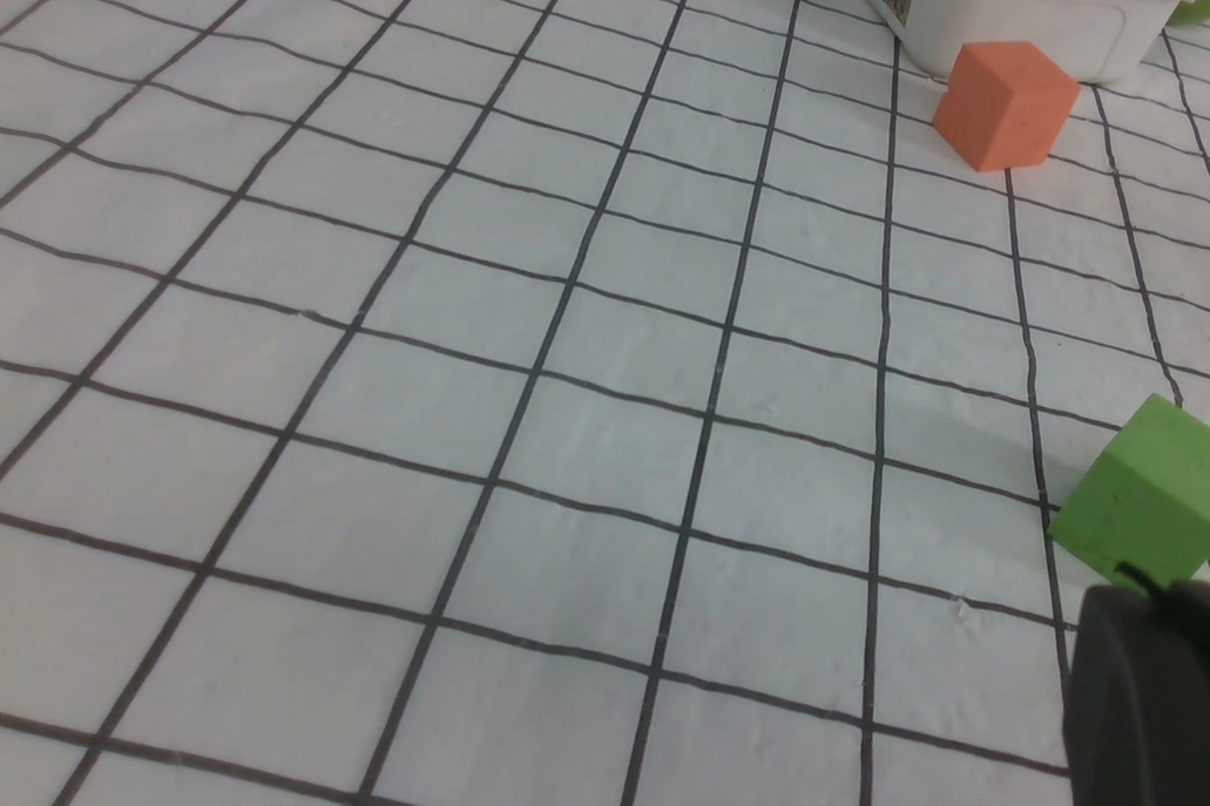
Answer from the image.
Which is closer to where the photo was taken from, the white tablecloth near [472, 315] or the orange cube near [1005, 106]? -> The white tablecloth.
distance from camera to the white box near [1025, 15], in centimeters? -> About 42.6 cm.
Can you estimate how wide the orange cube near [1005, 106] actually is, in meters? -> About 0.046 m.
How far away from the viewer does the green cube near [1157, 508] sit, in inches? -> About 10.0 in.
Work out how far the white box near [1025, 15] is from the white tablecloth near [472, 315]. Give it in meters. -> About 0.268 m.
